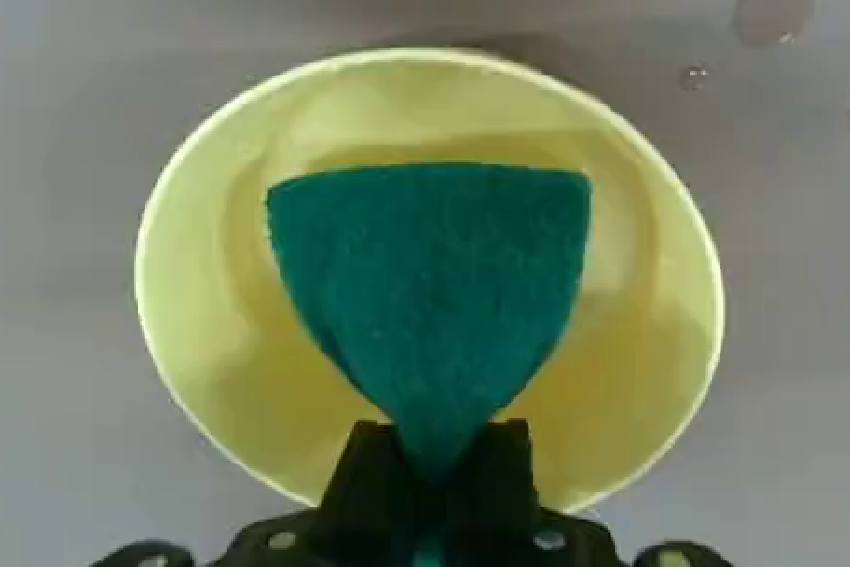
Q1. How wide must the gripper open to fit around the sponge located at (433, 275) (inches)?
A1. 2 in, roughly.

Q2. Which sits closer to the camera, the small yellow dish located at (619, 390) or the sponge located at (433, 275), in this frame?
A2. It's the sponge.

